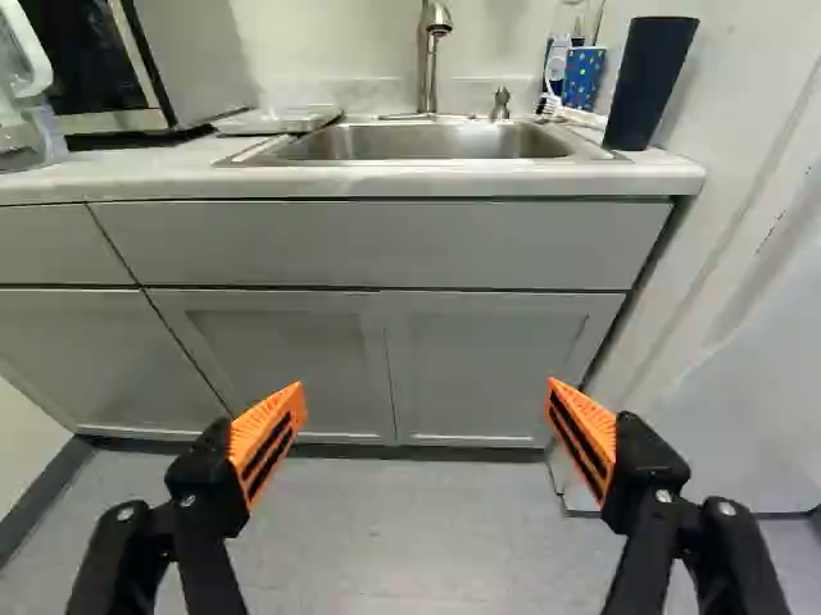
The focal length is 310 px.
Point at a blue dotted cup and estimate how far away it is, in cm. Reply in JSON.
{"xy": [584, 77], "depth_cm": 69.6}
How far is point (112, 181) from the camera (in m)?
0.453
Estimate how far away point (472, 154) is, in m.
0.821
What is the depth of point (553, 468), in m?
0.927
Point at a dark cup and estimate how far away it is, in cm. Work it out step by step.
Location: (651, 85)
Endpoints: (619, 75), (672, 88)
Size in pixels = √((672 - 619)² + (88 - 75)²) = 55 px
Actual size ≈ 7.9 cm
Depth = focal length · actual size / size in pixels = 310 · 7.9 / 55 = 44.5 cm
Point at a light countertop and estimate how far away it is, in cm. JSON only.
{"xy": [117, 177], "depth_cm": 45.6}
